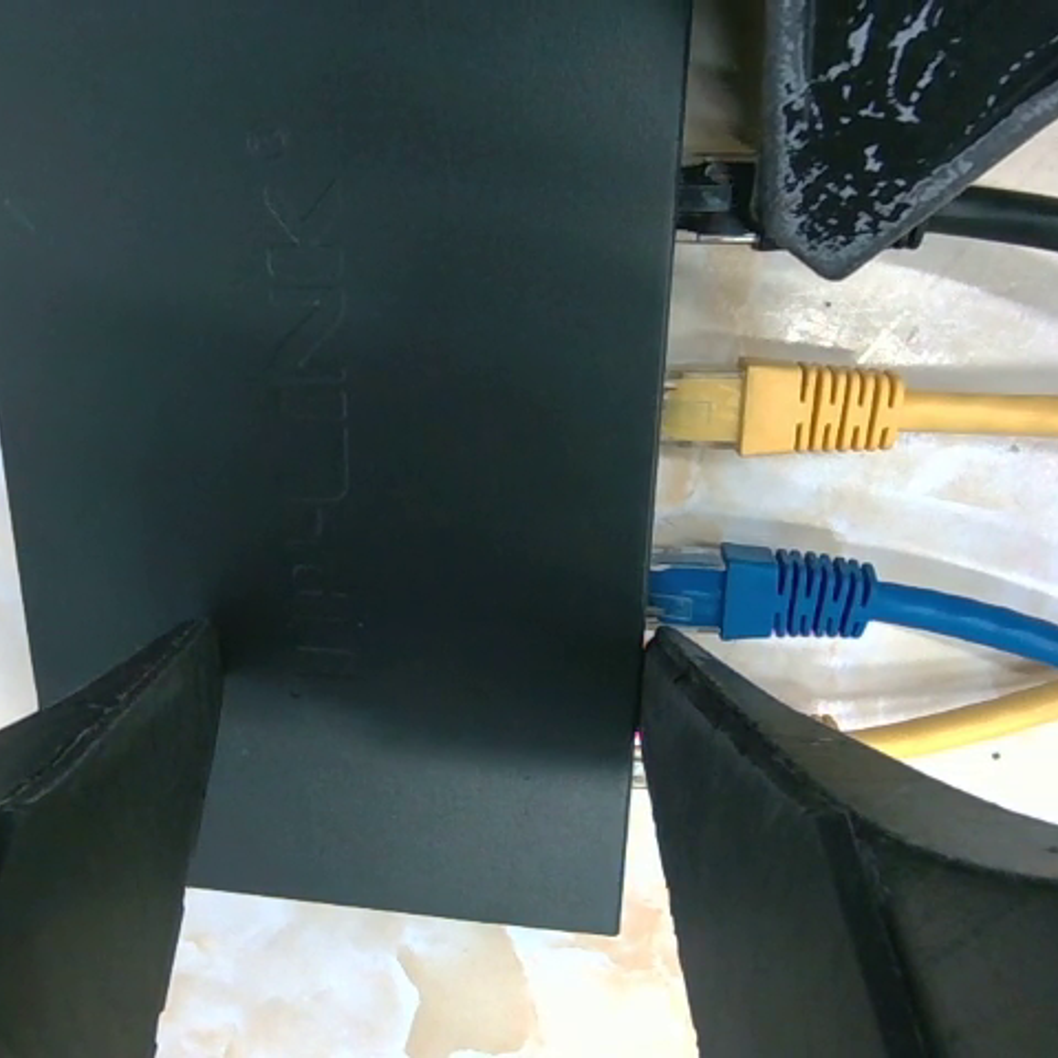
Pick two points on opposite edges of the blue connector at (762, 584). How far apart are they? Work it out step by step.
Real size: about 1.3 cm
Opposite edges: (762, 549), (762, 635)
Apparent size = 635 - 549 = 86 px
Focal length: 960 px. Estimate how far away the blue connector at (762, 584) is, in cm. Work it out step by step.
Depth = focal length * real size / apparent size = 960 * 1.3 / 86 = 14.5 cm
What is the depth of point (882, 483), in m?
0.15
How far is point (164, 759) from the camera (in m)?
0.12
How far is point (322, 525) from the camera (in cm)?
14.1
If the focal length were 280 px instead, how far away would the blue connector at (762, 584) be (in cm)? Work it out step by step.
Depth = focal length * real size / apparent size = 280 * 1.3 / 86 = 4.2 cm
